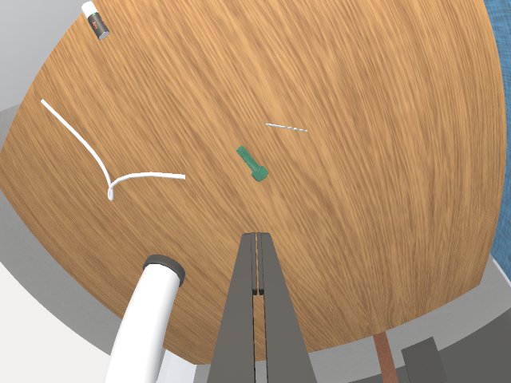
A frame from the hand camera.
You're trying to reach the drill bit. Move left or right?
Right
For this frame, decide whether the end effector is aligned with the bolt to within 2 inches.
Nope
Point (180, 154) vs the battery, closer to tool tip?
Point (180, 154)
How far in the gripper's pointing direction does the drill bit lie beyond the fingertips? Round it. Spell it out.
Seven inches
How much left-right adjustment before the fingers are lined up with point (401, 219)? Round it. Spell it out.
Right by ten inches
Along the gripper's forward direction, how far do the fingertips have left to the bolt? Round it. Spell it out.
Six inches
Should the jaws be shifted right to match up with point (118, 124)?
Nope
